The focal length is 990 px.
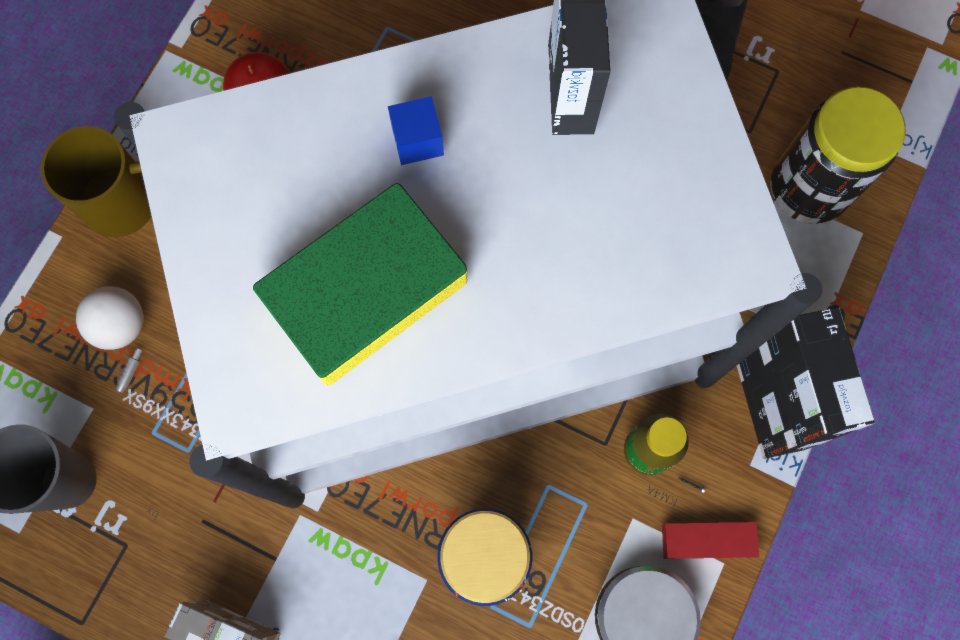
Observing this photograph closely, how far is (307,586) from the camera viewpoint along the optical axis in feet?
2.82

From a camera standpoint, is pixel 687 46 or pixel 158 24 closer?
pixel 687 46

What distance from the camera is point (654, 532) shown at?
87.2 cm

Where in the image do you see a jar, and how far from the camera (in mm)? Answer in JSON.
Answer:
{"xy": [838, 154], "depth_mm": 813}

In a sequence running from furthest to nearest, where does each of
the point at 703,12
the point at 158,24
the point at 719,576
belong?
the point at 158,24 > the point at 719,576 > the point at 703,12

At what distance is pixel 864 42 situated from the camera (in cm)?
99.1

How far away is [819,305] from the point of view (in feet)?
3.03

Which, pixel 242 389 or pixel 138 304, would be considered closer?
pixel 242 389

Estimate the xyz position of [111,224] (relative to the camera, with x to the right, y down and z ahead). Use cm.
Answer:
(-33.7, -8.7, 90.8)

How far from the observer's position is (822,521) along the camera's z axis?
1.66 m

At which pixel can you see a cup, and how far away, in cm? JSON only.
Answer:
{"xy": [37, 472], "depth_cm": 86.9}

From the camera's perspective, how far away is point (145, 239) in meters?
0.94

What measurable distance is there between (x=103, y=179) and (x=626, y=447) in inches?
21.75

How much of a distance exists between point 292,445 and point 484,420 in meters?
0.20

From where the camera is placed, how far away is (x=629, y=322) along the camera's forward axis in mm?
619

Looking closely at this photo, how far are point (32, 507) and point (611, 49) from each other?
0.56m

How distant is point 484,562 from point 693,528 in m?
0.23

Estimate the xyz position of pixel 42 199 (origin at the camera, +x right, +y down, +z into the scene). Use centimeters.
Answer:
(-79.3, -21.8, 180.2)

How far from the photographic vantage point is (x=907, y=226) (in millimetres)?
1790
